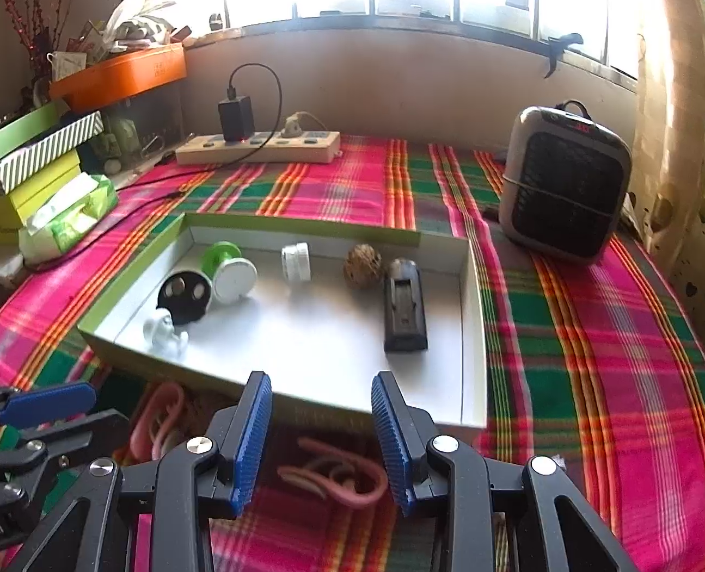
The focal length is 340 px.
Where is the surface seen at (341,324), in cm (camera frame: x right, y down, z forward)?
(-0.7, 2.5, 21.7)

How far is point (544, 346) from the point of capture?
8.08 inches

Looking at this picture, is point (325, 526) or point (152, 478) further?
point (325, 526)

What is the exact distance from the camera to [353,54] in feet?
1.53

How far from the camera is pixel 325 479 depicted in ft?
0.43

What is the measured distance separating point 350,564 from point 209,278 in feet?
0.67

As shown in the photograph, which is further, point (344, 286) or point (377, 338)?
point (344, 286)

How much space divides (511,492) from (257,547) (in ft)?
0.39

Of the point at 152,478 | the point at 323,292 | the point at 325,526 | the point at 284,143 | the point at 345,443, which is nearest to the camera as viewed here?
the point at 152,478

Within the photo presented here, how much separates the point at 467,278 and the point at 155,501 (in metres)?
0.22

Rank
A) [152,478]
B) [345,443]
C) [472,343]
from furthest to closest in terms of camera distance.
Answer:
[472,343] > [345,443] > [152,478]

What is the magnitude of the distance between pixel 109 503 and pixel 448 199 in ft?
1.25

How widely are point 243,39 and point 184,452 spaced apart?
65.9 centimetres

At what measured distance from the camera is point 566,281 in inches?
10.16

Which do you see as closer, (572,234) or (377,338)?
(377,338)

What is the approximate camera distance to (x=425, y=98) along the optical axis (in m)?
0.49

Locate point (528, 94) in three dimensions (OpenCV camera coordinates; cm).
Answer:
(30.1, -31.6, 43.4)

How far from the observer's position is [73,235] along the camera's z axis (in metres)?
0.28

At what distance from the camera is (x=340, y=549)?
0.12 meters

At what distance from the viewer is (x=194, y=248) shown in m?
0.28

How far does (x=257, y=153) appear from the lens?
17.10 inches

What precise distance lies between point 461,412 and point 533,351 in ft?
0.25

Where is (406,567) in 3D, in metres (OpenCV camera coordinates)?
(0.029, 0.126, 0.110)
